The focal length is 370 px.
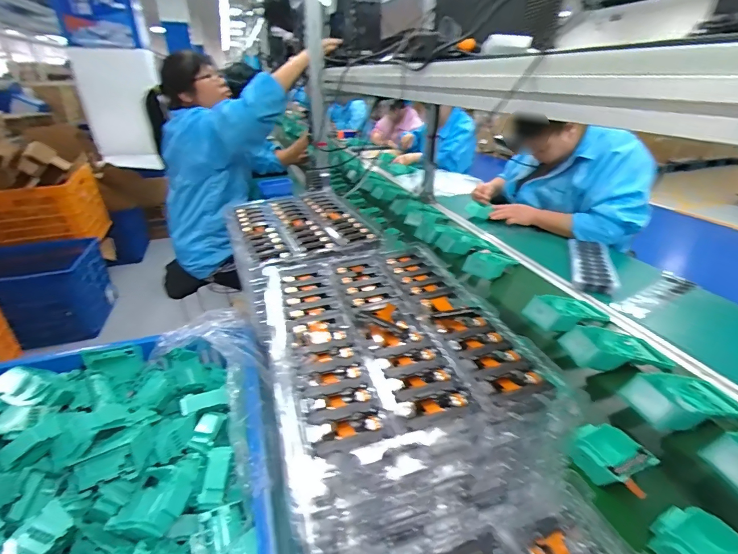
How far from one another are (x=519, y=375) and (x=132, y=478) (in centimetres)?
48.8

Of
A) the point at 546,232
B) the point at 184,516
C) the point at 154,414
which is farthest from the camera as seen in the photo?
the point at 546,232

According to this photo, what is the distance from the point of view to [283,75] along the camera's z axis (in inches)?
53.50

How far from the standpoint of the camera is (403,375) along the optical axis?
15.03 inches

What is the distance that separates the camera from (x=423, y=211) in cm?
142.3

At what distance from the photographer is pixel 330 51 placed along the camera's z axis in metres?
1.258

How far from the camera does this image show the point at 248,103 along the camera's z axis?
1304 millimetres

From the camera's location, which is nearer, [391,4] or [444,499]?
[444,499]

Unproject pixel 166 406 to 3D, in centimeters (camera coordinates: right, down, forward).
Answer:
(-35.0, 22.4, 64.1)

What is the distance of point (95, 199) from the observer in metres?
2.270

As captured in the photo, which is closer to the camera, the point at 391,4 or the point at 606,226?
the point at 606,226

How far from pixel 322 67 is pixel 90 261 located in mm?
1638

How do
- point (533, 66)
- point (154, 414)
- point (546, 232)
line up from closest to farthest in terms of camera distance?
point (533, 66) < point (154, 414) < point (546, 232)

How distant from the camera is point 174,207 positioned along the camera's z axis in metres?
1.472

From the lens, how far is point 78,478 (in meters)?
0.473

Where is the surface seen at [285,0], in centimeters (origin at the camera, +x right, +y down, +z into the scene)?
(-34.1, -112.4, 150.7)

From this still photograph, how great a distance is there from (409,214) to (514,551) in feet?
3.623

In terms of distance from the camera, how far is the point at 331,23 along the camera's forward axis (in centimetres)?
137.9

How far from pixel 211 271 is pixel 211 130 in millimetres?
544

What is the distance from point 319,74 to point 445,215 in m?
0.672

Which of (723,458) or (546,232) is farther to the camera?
(546,232)

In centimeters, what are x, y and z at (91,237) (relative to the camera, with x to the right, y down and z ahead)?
(-152.9, -21.8, 204.2)

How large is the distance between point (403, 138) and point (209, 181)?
126.5cm
